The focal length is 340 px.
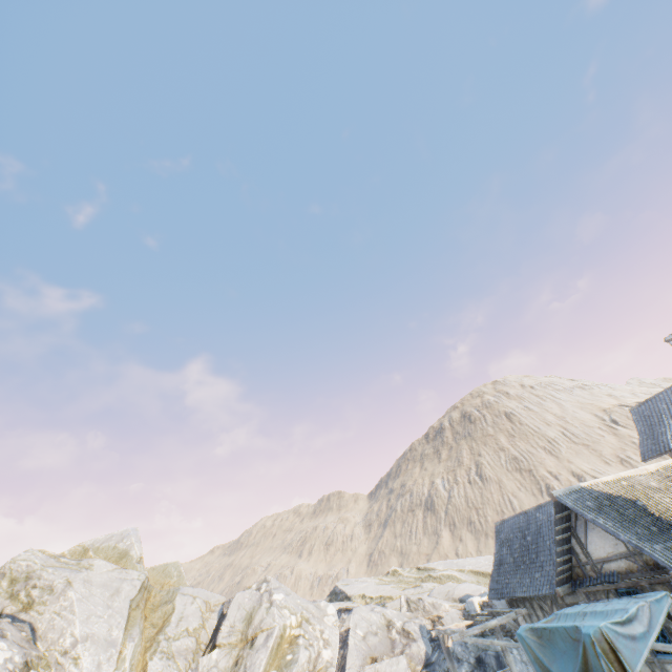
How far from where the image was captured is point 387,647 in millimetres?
19359

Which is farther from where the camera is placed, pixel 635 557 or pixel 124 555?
pixel 124 555

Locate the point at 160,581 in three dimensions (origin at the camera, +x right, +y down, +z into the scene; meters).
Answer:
(-13.31, 18.55, 25.42)

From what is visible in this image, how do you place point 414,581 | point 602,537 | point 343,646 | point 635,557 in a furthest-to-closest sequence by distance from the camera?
point 414,581
point 343,646
point 602,537
point 635,557

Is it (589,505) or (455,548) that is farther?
(455,548)

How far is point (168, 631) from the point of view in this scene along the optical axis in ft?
61.0

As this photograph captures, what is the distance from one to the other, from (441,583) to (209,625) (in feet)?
66.7

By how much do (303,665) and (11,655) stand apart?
12.7 meters

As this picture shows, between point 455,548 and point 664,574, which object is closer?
point 664,574

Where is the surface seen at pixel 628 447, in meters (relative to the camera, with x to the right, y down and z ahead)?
(55.35, 21.16, 63.59)

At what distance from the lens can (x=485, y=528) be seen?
205 feet

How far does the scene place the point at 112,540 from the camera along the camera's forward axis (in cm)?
2203

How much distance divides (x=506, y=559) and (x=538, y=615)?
8.52 ft

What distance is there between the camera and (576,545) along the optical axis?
13.0 m

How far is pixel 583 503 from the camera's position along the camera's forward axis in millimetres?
12461

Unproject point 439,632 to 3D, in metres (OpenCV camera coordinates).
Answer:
(4.91, 14.08, 15.95)

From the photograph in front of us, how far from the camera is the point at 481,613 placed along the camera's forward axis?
53.6 feet

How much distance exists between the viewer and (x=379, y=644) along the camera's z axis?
19.4 metres

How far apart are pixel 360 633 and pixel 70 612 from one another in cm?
1523

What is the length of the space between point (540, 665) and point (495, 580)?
302 inches

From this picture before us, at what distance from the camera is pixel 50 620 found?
1609 centimetres

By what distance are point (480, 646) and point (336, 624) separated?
7905mm

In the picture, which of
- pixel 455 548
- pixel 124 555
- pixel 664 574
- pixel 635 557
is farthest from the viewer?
pixel 455 548
